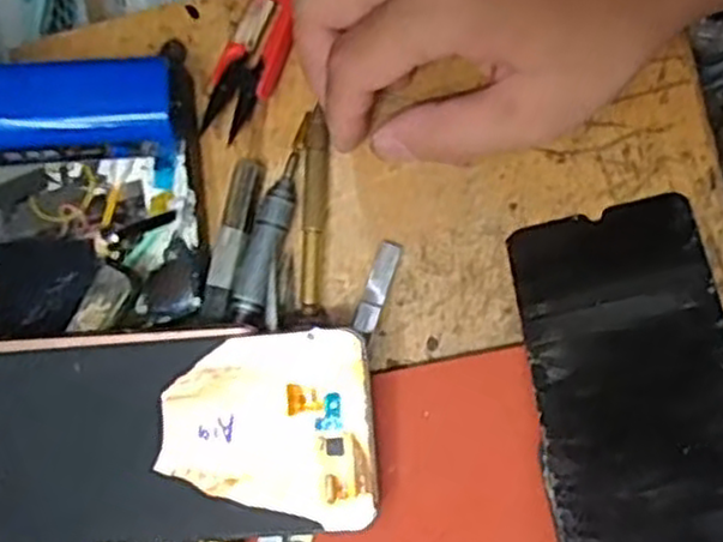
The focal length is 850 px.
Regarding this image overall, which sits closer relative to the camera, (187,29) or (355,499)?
(355,499)

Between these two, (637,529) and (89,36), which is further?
(89,36)

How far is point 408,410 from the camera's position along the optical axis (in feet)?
1.034

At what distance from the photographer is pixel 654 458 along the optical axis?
0.263 meters

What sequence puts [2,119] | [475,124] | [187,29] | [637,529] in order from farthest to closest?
[187,29] > [2,119] > [475,124] > [637,529]

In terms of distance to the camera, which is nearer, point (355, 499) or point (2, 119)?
point (355, 499)

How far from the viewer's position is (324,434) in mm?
302

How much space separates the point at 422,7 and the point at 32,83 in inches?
5.95

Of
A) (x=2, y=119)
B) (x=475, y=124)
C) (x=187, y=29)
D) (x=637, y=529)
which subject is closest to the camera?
(x=637, y=529)

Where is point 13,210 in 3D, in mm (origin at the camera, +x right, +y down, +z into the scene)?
(-139, -24, 374)

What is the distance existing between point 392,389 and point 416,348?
1.8 cm

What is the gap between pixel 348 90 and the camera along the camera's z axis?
0.301 meters

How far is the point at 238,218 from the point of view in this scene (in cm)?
33.9

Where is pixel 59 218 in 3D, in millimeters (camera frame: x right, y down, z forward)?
(-119, -21, 366)

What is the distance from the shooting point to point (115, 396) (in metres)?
0.323

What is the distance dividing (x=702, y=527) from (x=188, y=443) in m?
0.179

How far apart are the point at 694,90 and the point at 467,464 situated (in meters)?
0.164

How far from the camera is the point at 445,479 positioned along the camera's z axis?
0.308m

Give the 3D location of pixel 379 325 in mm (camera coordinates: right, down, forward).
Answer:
(8, 21, 326)

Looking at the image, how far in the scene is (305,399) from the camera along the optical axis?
0.305m

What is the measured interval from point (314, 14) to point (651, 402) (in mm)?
178

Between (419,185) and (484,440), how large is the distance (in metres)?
0.101

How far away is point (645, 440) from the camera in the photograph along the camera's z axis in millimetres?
267
